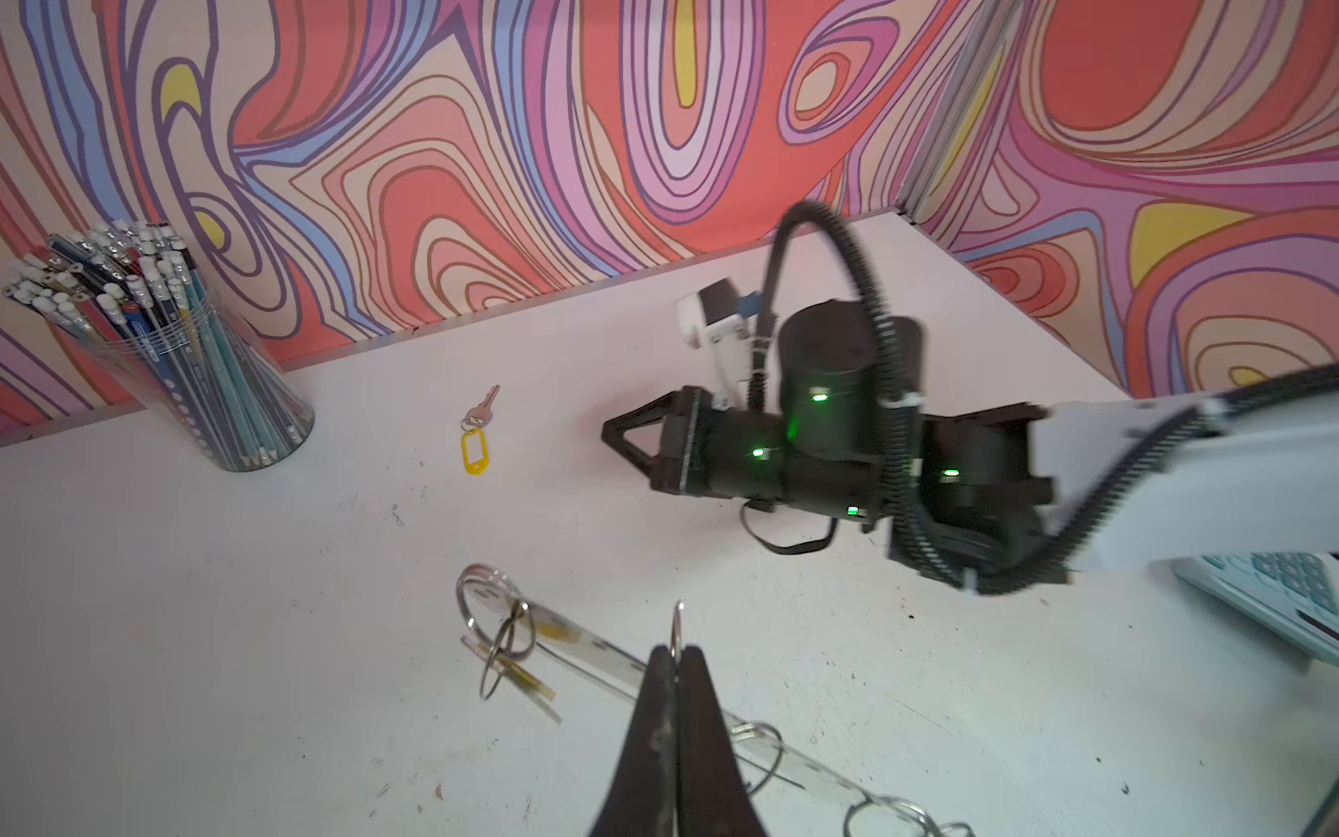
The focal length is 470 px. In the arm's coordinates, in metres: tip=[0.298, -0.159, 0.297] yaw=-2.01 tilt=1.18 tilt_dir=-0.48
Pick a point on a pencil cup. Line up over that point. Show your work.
Pencil cup: at (197, 367)
Going straight down, the gripper lands at: (630, 793)
Error right in the image: about -0.336 m
Error up in the image: about 0.231 m
Image right, in the arm's axes = (cos(yaw), sin(yaw)) = (cos(-2.01), sin(-2.01)) = (-0.425, -0.905)
Image up, in the arm's axes = (-sin(yaw), cos(yaw)) = (0.905, -0.425)
Move = error right * image right + error up * image up = -0.336 * (-0.425, -0.905) + 0.231 * (0.905, -0.425) = (0.352, 0.206) m
Goal = tip + move = (0.298, -0.159) + (0.352, 0.206) = (0.650, 0.047) m
Distance to move = sqrt(0.352^2 + 0.206^2) = 0.408 m
Lined up already (within 0.02 m)? 0.408 >= 0.02, so no
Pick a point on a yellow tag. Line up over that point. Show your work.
Yellow tag: at (476, 466)
Going straight down, the gripper lands at: (630, 793)
Error right in the image: about -0.158 m
Error up in the image: about 0.233 m
Image right, in the arm's axes = (cos(yaw), sin(yaw)) = (cos(-2.01), sin(-2.01)) = (-0.425, -0.905)
Image up, in the arm's axes = (-sin(yaw), cos(yaw)) = (0.905, -0.425)
Move = error right * image right + error up * image up = -0.158 * (-0.425, -0.905) + 0.233 * (0.905, -0.425) = (0.278, 0.044) m
Goal = tip + move = (0.298, -0.159) + (0.278, 0.044) = (0.576, -0.115) m
Distance to move = sqrt(0.278^2 + 0.044^2) = 0.281 m
Lined up already (within 0.02 m)? 0.281 >= 0.02, so no
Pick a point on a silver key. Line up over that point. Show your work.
Silver key: at (481, 413)
Going straight down, the gripper lands at: (630, 793)
Error right in the image: about -0.166 m
Error up in the image: about 0.291 m
Image right, in the arm's axes = (cos(yaw), sin(yaw)) = (cos(-2.01), sin(-2.01)) = (-0.425, -0.905)
Image up, in the arm's axes = (-sin(yaw), cos(yaw)) = (0.905, -0.425)
Move = error right * image right + error up * image up = -0.166 * (-0.425, -0.905) + 0.291 * (0.905, -0.425) = (0.334, 0.027) m
Goal = tip + move = (0.298, -0.159) + (0.334, 0.027) = (0.632, -0.132) m
Distance to move = sqrt(0.334^2 + 0.027^2) = 0.335 m
Lined up already (within 0.02 m)? 0.335 >= 0.02, so no
